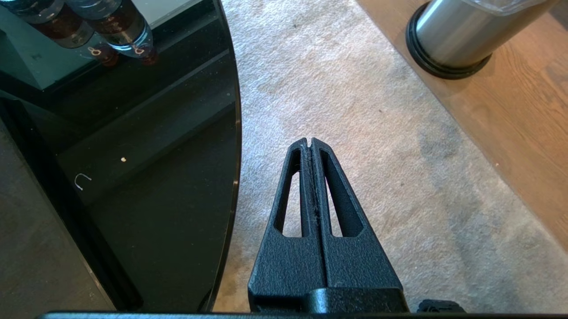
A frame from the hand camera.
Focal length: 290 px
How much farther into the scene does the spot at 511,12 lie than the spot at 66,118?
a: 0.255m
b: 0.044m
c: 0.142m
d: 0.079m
a
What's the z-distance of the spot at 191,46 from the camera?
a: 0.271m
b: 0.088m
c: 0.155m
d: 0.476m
a
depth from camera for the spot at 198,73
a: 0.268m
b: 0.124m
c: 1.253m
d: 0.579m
a
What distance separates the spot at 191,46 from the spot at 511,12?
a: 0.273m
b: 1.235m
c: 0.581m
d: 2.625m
c
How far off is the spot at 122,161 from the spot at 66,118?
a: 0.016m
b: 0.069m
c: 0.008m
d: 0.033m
b
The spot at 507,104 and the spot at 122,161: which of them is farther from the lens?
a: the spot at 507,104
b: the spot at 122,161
a
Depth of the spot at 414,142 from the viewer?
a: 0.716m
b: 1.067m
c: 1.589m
a
